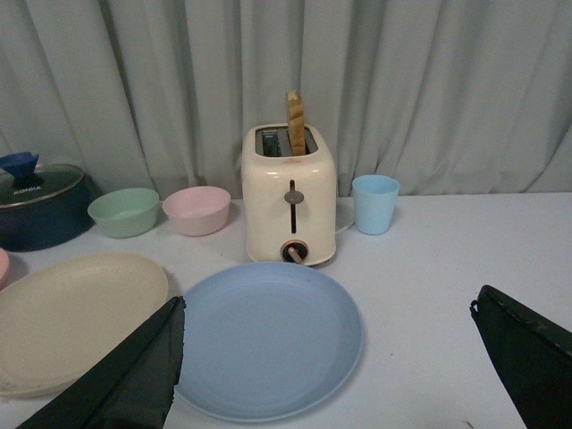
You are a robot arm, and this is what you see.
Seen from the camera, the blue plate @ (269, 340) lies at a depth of 410 mm.
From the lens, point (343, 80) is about 572 mm away.
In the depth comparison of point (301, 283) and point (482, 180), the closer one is point (301, 283).
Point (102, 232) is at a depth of 635 mm.
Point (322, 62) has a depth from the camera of 557 mm.
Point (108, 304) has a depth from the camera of 469 mm.
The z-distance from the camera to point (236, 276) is 488 mm.
